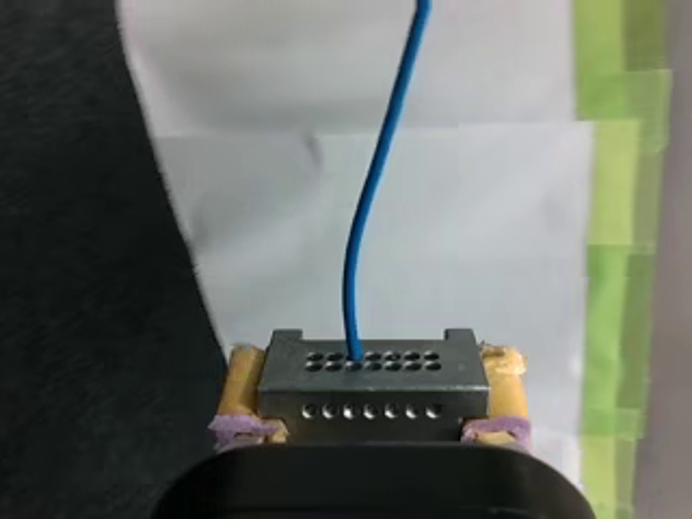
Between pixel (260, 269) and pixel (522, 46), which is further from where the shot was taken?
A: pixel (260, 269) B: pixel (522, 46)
A

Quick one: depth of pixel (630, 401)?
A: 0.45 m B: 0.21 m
A

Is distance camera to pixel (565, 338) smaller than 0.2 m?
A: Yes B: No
B

